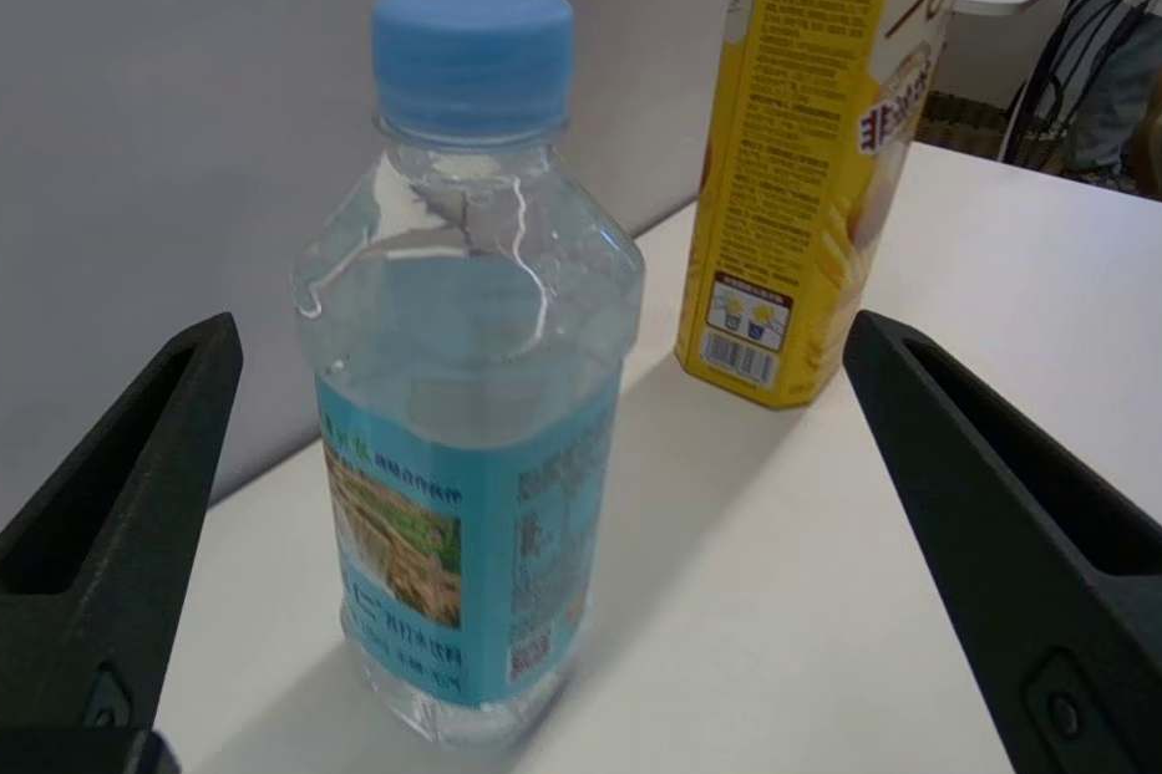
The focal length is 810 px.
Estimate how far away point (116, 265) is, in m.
0.220
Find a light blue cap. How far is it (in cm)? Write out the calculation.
Pixel: (472, 37)
Edge pixels: (373, 60), (572, 60)
Apparent size = 572 - 373 = 199 px
Physical size ~ 3.0 cm
Distance from the camera = focal length * physical size / apparent size = 810 * 3.0 / 199 = 12.2 cm
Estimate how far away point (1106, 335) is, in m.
0.369
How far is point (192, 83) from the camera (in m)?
0.213
